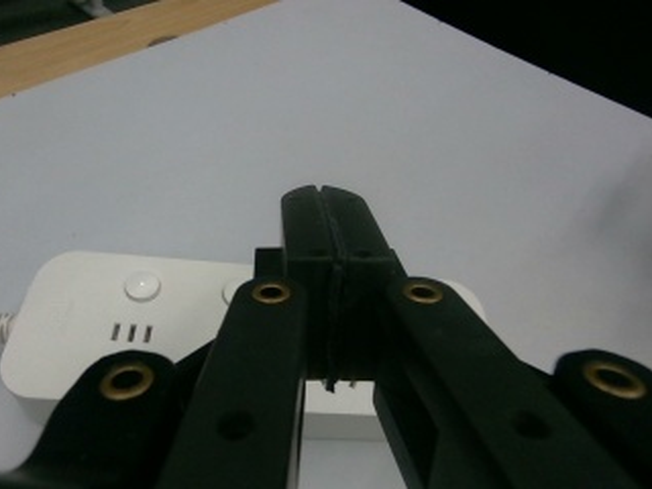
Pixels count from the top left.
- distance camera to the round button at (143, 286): 18.6 centimetres
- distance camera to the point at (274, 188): 28.8 centimetres
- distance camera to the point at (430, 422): 6.9 centimetres
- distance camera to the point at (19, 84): 32.3 centimetres
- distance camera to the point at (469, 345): 6.6 centimetres
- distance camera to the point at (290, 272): 8.4 centimetres
